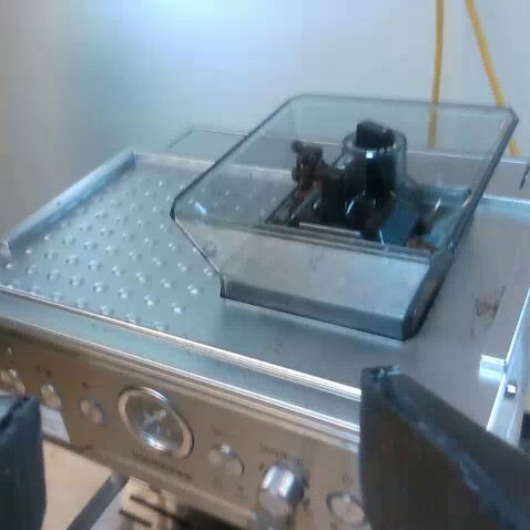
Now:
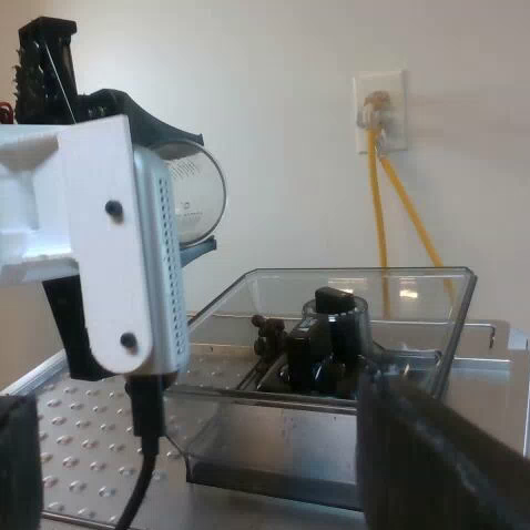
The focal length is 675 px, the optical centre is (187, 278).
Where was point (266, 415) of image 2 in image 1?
[297, 248]
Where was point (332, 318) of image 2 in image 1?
[369, 154]
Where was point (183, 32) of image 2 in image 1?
out of view
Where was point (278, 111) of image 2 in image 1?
out of view
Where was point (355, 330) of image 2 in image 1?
[391, 167]
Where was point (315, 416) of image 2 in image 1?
[341, 253]
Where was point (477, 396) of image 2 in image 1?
[498, 234]
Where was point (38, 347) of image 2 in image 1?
[77, 140]
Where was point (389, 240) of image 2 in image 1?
[447, 46]
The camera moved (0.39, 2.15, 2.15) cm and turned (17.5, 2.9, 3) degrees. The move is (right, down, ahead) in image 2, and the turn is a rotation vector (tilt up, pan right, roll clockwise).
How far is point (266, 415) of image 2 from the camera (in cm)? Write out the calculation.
In image 1: (297, 248)
Lens distortion: small
Corrected for the turn = (297, 248) rotated by (-17.5, -2.9, -3) degrees = (269, 453)
Parallax in y = 453 - 415 = 38 px
Pixels from centre = 453 - 278 = 175 px
Depth = (focal length × move down - pixels from centre × move ahead) / parallax = (675 × 2.15 - 175 × 2.15) / 38 = (1451.25 - 376.25) / 38 = 1075 / 38 = 28.3 cm
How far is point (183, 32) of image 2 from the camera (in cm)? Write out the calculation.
In image 1: out of view, so can't triangulate
Estimated depth ≈ 118.0 cm
